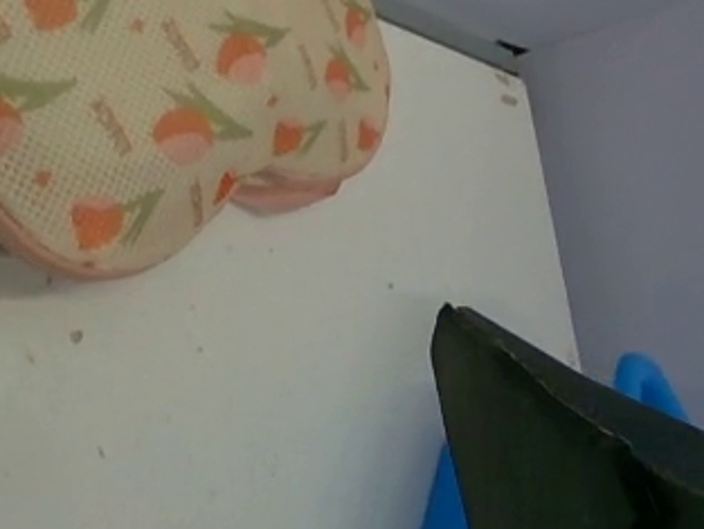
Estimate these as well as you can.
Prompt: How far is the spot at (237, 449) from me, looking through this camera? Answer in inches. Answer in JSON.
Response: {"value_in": 16.3}

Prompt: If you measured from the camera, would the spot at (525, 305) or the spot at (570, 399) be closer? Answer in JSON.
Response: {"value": "spot at (570, 399)"}

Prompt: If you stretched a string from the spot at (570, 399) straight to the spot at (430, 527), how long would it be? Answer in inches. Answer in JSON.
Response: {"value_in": 17.2}

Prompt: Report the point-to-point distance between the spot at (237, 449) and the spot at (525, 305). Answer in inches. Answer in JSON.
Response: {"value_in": 14.0}

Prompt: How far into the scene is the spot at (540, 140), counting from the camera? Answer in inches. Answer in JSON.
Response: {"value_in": 33.5}

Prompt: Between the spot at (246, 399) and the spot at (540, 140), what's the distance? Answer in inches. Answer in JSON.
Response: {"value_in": 20.3}

